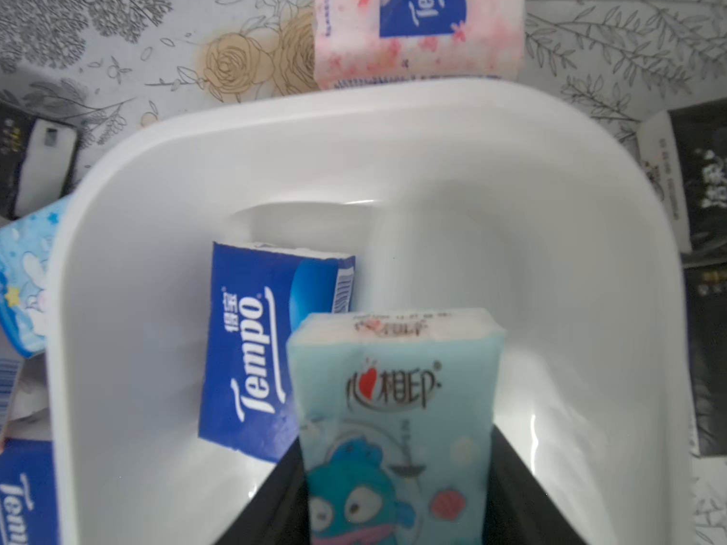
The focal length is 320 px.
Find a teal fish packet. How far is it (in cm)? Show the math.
Location: (392, 376)
Opposite edges: (299, 427), (492, 427)
Span in the image = 492 − 299 = 193 px
True span ≈ 4.5 cm
Distance from the camera = focal length × true span / span in the image = 320 × 4.5 / 193 = 7.5 cm
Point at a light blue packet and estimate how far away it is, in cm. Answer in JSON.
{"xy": [22, 264], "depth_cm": 13.4}
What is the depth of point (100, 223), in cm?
9.3
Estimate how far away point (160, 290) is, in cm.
11.6
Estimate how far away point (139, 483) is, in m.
0.108
